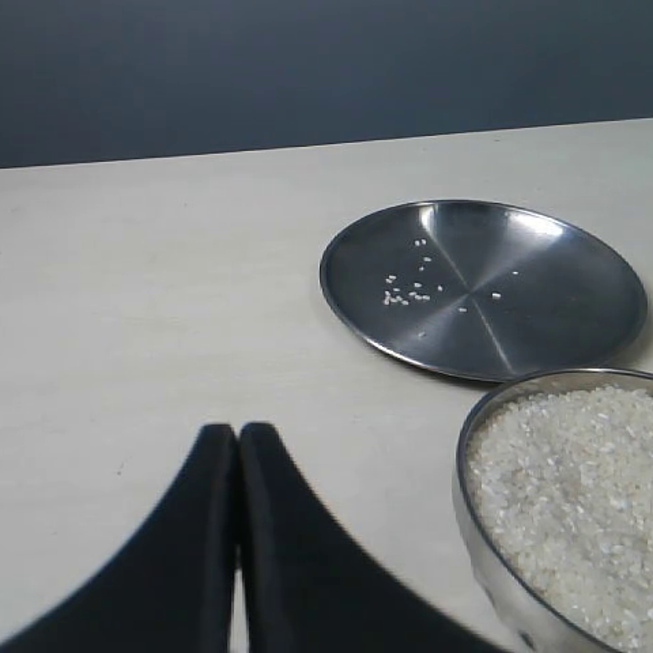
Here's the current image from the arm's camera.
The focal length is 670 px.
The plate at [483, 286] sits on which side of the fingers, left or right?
right

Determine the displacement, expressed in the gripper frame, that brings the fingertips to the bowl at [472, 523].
8.4 cm to the right, 8.6 cm down, 9.3 cm forward

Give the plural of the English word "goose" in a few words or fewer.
geese

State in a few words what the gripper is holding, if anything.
nothing

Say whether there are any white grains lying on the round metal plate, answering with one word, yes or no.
Yes

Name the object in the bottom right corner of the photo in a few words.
a metal bowl of rice

